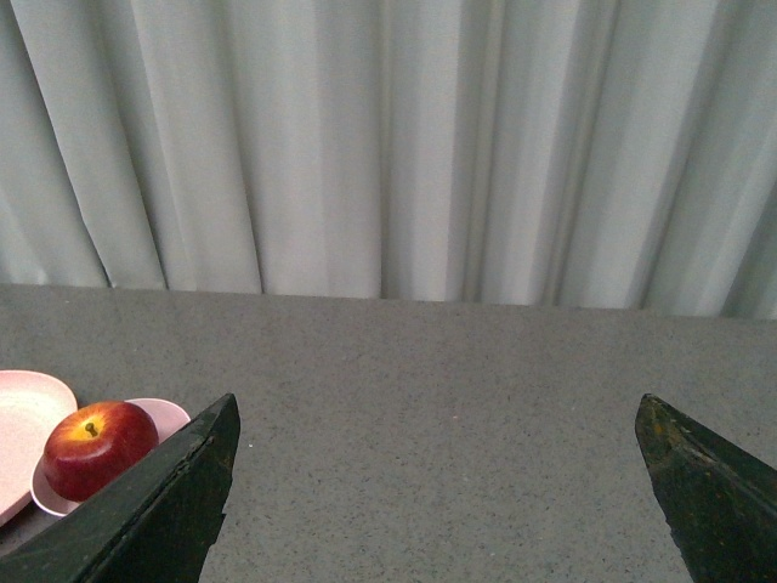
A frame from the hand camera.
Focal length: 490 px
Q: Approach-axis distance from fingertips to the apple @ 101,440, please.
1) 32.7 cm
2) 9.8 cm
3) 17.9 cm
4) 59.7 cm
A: 3
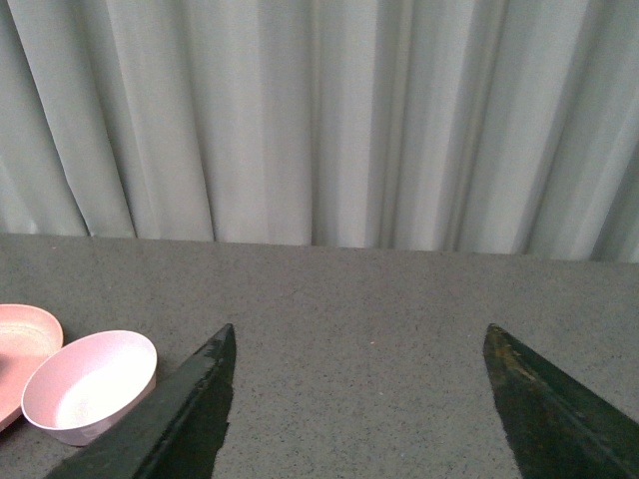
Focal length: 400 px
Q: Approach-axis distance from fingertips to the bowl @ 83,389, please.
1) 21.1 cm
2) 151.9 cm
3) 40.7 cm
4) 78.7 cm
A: 1
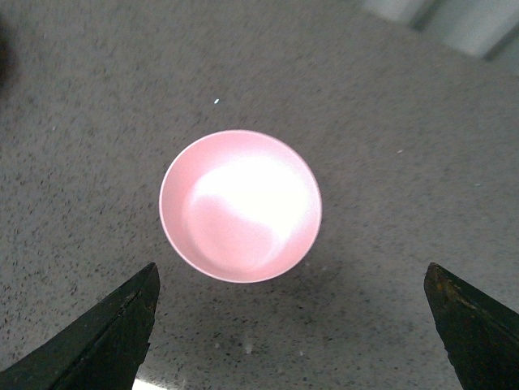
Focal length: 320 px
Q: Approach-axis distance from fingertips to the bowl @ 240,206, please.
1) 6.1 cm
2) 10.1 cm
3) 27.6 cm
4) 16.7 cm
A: 4
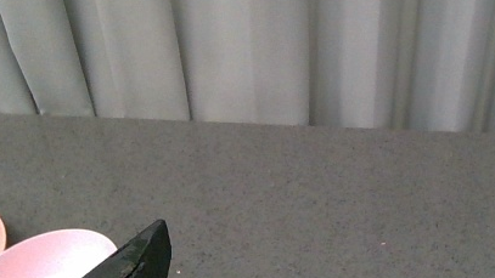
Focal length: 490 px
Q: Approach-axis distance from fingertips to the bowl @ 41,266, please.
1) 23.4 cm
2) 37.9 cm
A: 1
